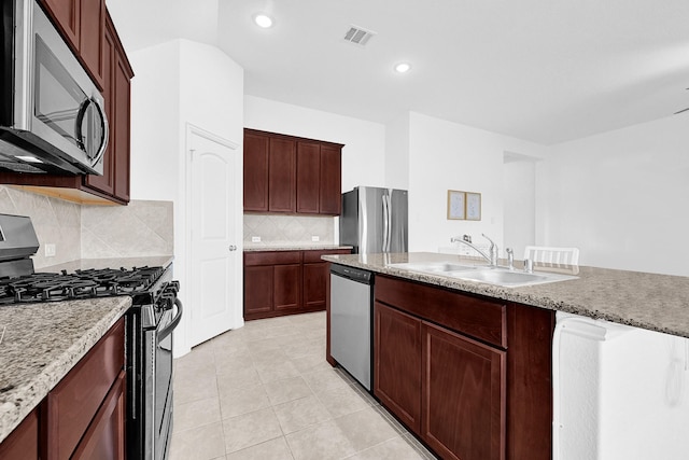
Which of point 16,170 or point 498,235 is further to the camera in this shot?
point 498,235

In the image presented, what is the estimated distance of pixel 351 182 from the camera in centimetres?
499

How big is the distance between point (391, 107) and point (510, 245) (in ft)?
14.9

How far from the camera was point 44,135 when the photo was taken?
36.0 inches

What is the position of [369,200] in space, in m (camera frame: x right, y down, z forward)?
(0.36, -0.42, 4.30)

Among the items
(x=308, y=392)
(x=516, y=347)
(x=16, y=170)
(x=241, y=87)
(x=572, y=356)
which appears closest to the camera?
(x=572, y=356)

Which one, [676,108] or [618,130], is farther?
[618,130]

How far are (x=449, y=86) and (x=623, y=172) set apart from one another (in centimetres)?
382

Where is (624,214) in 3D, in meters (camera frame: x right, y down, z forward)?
(4.86, -0.26, 5.18)

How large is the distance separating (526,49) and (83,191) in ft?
13.1

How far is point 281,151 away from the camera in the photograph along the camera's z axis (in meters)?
4.03

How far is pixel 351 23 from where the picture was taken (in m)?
2.74

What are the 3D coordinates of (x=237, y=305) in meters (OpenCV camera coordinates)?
(-1.20, 0.85, 3.36)

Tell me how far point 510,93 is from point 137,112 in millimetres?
4489

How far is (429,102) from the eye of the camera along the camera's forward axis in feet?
14.7

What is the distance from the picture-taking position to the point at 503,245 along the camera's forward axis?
6199 mm

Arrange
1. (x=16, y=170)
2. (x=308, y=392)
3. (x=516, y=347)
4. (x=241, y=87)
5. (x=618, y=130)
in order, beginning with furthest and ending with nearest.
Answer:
(x=618, y=130), (x=241, y=87), (x=308, y=392), (x=16, y=170), (x=516, y=347)

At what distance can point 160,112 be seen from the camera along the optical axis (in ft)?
9.05

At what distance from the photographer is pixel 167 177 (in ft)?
9.01

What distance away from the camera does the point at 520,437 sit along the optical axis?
3.38 ft

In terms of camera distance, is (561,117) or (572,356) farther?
(561,117)

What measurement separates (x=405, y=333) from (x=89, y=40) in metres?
2.11

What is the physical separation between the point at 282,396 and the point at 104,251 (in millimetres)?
1938
